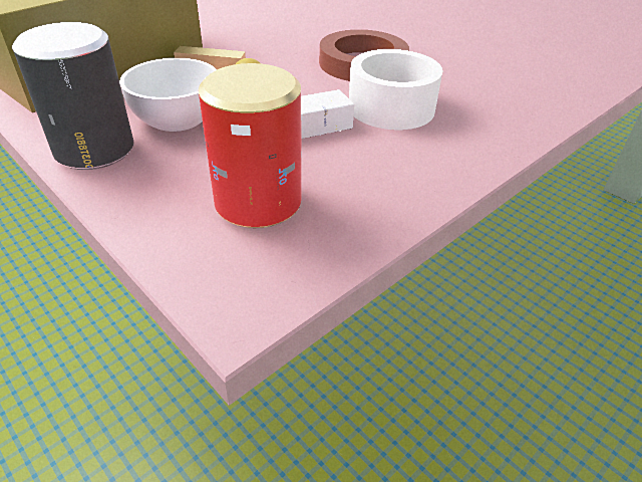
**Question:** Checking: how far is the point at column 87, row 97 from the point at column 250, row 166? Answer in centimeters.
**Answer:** about 16.8 cm

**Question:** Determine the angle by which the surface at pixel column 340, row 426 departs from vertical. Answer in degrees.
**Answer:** about 90 degrees

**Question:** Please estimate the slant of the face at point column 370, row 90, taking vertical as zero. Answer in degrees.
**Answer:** about 0 degrees

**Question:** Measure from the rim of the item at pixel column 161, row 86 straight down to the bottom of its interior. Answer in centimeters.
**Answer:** about 4.3 cm

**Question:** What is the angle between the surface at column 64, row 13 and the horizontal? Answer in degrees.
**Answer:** about 90 degrees

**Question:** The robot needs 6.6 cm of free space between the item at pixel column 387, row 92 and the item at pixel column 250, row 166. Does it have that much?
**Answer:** yes

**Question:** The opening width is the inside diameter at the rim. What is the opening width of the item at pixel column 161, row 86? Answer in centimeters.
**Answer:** about 9.0 cm

